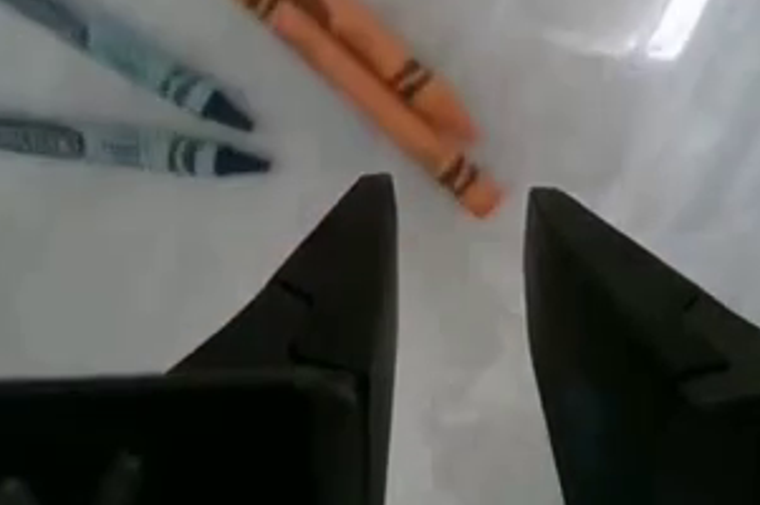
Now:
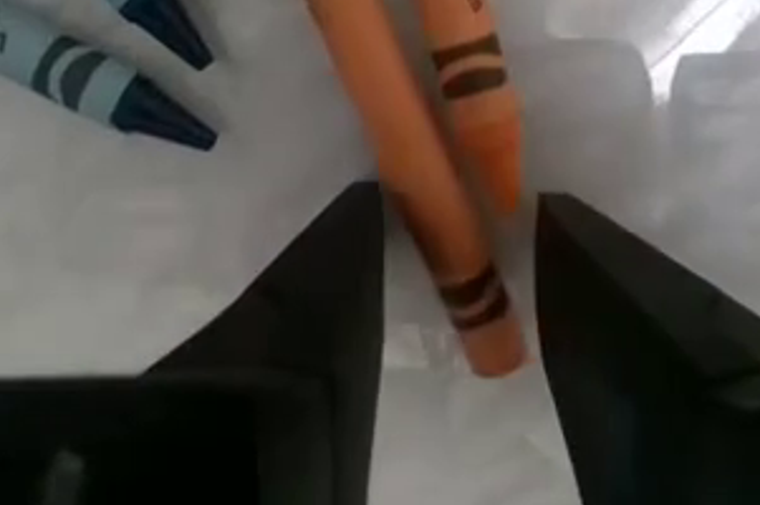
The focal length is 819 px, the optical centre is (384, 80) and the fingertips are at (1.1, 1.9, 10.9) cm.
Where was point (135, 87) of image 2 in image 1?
[221, 152]
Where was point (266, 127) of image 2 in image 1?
[295, 150]
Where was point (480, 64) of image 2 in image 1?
[416, 76]
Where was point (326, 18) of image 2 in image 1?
[323, 69]
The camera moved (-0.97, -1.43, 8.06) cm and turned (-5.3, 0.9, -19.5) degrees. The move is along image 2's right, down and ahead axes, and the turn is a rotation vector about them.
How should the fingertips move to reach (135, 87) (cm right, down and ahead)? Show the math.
Same point in image 1: (221, 152)
Lens distortion: small
Corrected for the turn = (221, 152) rotated by (5.3, -0.9, 19.5) degrees = (206, 17)
Parallax in x = 206 − 135 = 71 px
Pixels from centre = 206 − 384 = -178 px
Depth = (focal length × move right − pixels from centre × move ahead) ÷ parallax = (819 × (-0.97) − (-178) × 8.06) ÷ 71 = (-794.43 − (-1434.68)) ÷ 71 = 640.25 ÷ 71 = 9.0 cm
Right of the camera = (x − centre x) × depth ÷ focal length = (135 − 384) × 9.0 ÷ 819 = -2.7 cm
Down from the camera = (y − centre y) × depth ÷ focal length = (87 − 80) × 9.0 ÷ 819 = 0.1 cm
Offset = (right, down, depth) − fingertips = (-2.7, 0.1, 9.0) − (1.1, 1.9, 10.9) = (-3.8, -1.8, -1.9) cm
Is that point where the fingertips would close? no
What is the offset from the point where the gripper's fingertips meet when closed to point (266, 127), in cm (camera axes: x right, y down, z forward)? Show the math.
Same point in image 1: (295, 150)
Lens distortion: small
Corrected for the turn = (295, 150) rotated by (5.3, -0.9, 19.5) degrees = (277, 40)
Parallax in y = 40 − 127 = -87 px
Pixels from centre = 40 − 80 = -40 px
Depth = (focal length × move down − pixels from centre × move ahead) ÷ parallax = (819 × (-1.43) − (-40) × 8.06) ÷ (-87) = (-1171.17 − (-322.4)) ÷ (-87) = -848.77 ÷ (-87) = 9.8 cm
Right of the camera = (x − centre x) × depth ÷ focal length = (266 − 384) × 9.8 ÷ 819 = -1.4 cm
Down from the camera = (y − centre y) × depth ÷ focal length = (127 − 80) × 9.8 ÷ 819 = 0.6 cm
Offset = (right, down, depth) − fingertips = (-1.4, 0.6, 9.8) − (1.1, 1.9, 10.9) = (-2.5, -1.3, -1.1) cm
Is that point where the fingertips would close? maybe
